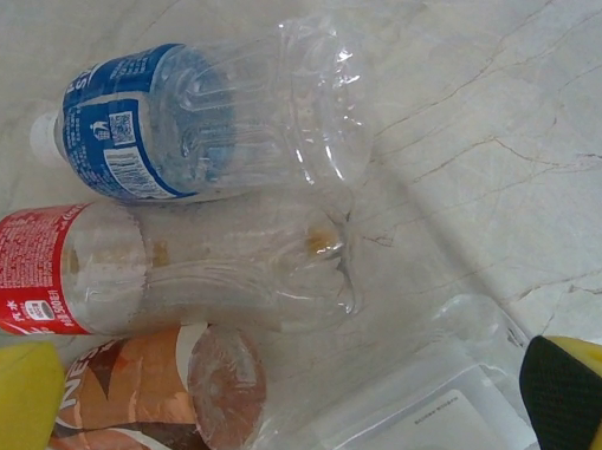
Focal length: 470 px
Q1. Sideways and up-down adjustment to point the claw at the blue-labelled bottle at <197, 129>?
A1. left: 3.3 centimetres, then up: 1.8 centimetres

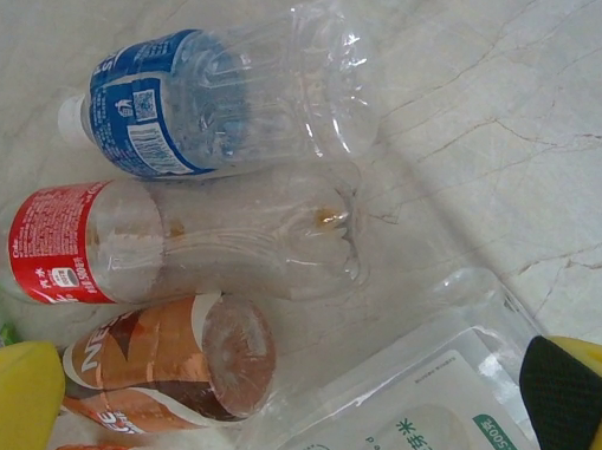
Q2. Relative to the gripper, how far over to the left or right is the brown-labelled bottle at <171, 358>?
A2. left: 4.9 centimetres

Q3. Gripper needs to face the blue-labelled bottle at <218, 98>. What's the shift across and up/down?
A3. left: 2.7 centimetres, then up: 2.5 centimetres

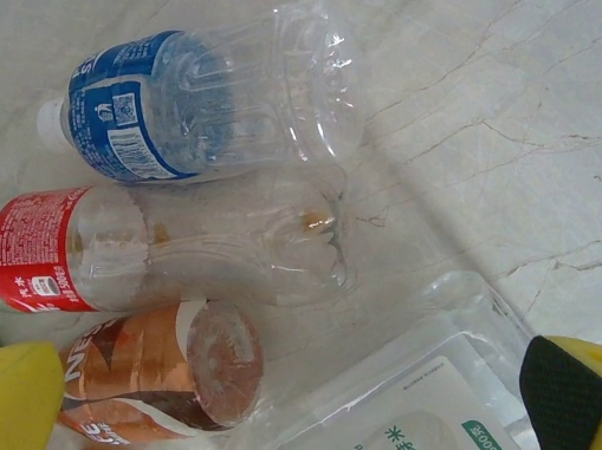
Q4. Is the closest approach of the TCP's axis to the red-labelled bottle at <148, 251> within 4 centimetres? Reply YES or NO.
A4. NO

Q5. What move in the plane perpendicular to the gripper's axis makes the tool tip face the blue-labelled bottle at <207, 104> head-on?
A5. left: 3.0 centimetres, then up: 2.4 centimetres

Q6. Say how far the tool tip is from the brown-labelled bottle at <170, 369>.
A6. 11.2 centimetres

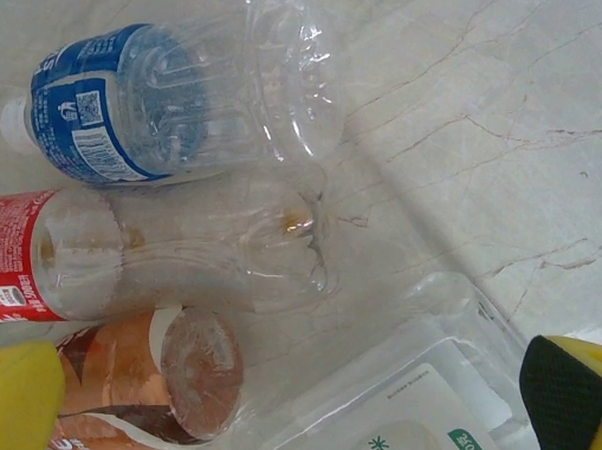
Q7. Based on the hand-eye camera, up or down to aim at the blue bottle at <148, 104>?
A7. up

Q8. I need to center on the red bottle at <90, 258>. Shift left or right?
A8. left

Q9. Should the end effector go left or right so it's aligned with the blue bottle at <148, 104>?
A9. left

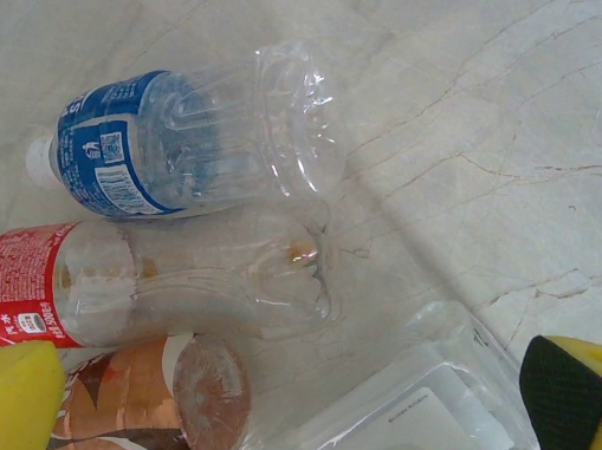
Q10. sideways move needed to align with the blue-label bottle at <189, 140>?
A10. left: 3.8 centimetres

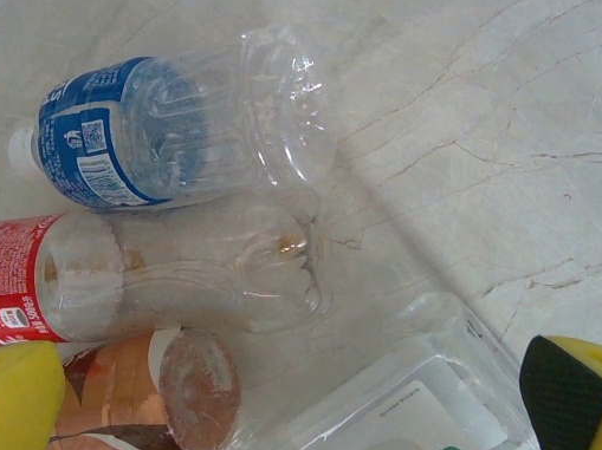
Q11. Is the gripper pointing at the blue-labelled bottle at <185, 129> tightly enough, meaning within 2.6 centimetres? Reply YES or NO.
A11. NO

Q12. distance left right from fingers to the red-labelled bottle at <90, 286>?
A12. left: 8.6 centimetres

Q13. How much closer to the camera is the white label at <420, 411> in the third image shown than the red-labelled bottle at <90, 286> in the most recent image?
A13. 3.2 centimetres

